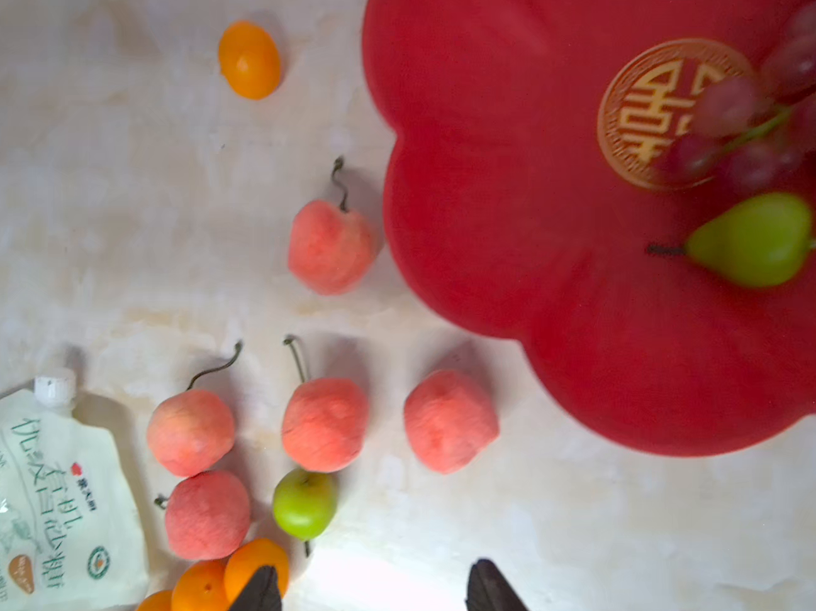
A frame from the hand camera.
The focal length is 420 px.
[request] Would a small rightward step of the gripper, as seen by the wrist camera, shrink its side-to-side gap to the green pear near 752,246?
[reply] yes
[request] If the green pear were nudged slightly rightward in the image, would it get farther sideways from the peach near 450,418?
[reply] yes
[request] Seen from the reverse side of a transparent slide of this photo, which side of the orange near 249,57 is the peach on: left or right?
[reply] left
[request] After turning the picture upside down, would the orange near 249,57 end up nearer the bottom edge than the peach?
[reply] yes
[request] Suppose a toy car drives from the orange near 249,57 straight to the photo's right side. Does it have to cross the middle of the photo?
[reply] yes
